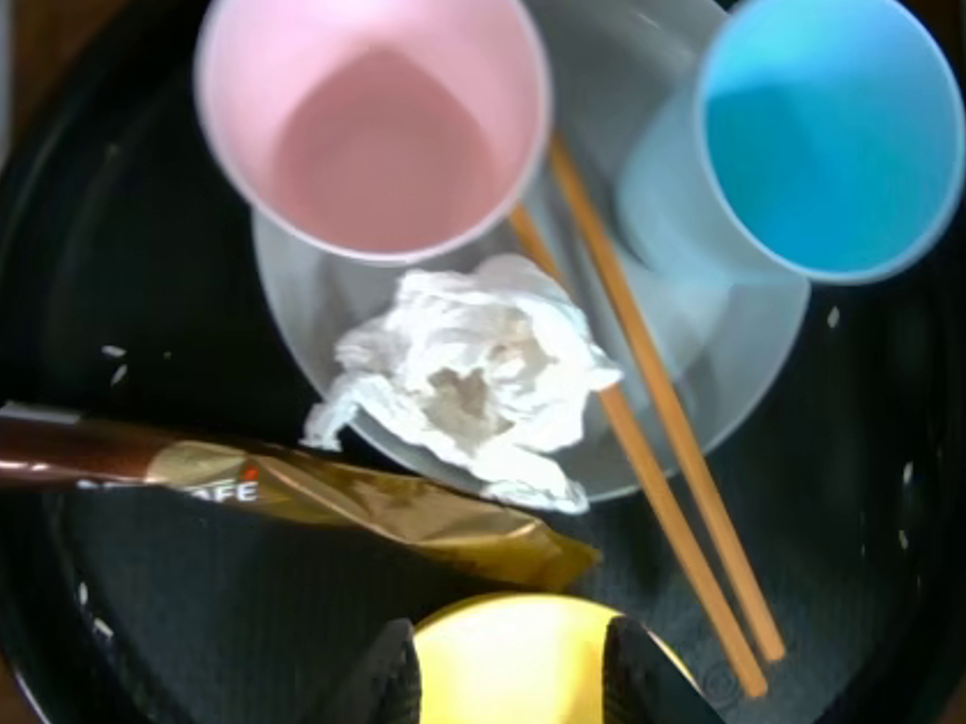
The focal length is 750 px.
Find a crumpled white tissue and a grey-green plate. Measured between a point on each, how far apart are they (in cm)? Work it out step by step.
Crumpled white tissue: pixel (466, 381), depth ~ 23.4 cm
Grey-green plate: pixel (748, 344), depth ~ 26.8 cm
Gap in the image plane ~ 9.9 cm
Depth gap = 26.8 - 23.4 = 3.4 cm
Total distance = sqrt(gap in the image plane**2 + depth gap**2) = sqrt(9.9**2 + 3.4**2) = 10.5 cm
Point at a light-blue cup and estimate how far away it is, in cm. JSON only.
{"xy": [828, 127], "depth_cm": 22.3}
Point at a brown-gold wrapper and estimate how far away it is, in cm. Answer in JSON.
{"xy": [277, 485], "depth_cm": 22.6}
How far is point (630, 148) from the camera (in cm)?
26.7
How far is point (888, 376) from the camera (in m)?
0.291
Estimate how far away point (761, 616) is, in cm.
26.9
